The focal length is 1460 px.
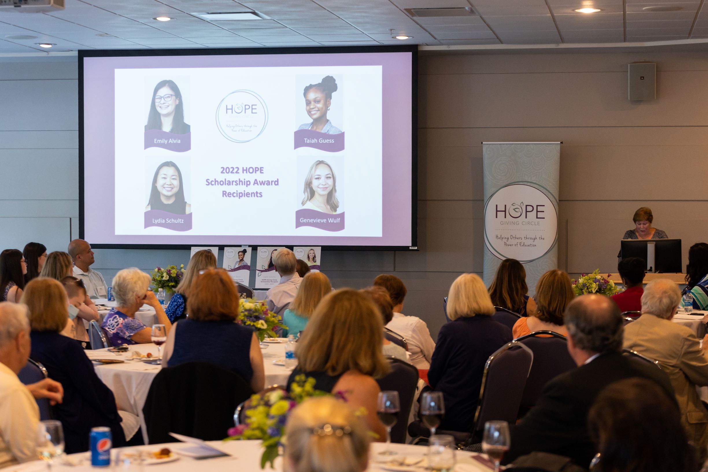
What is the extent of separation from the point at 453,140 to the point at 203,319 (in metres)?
11.1

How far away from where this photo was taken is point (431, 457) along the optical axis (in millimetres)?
4098

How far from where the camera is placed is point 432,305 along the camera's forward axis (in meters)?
17.8

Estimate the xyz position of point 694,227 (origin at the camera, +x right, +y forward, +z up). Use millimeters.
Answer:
(3932, 16828, 102)

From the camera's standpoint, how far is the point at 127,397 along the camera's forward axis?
809 cm

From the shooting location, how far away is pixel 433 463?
4.09 metres

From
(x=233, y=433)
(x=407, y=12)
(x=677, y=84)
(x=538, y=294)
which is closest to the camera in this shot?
(x=233, y=433)

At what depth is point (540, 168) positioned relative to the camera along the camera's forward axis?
1684 cm

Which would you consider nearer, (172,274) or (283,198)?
(172,274)

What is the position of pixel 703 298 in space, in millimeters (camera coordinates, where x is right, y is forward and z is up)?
(3031, 12641, -546)

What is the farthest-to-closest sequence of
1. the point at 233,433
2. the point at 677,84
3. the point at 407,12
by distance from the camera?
the point at 677,84
the point at 407,12
the point at 233,433

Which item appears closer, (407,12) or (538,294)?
(538,294)

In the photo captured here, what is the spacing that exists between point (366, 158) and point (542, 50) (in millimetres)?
2419

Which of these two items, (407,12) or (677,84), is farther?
(677,84)

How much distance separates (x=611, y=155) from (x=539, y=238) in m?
1.36

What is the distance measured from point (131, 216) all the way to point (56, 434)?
14.3 meters

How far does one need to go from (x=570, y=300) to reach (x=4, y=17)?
8222 mm

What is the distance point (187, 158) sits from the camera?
18016 millimetres

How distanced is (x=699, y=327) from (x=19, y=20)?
25.1ft

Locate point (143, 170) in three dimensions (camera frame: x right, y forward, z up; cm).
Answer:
(-262, 1812, 82)

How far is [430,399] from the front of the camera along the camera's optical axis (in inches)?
198

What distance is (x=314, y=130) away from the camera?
17.6 metres

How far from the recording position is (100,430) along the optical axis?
14.2 feet
